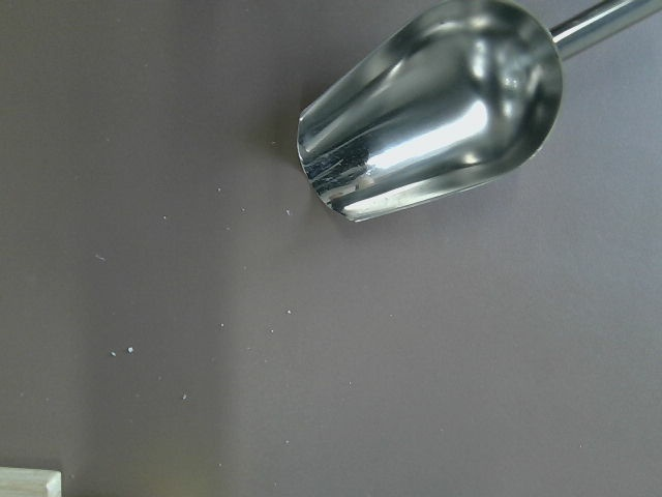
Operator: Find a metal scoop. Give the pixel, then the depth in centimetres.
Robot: (434,105), 27.0 cm
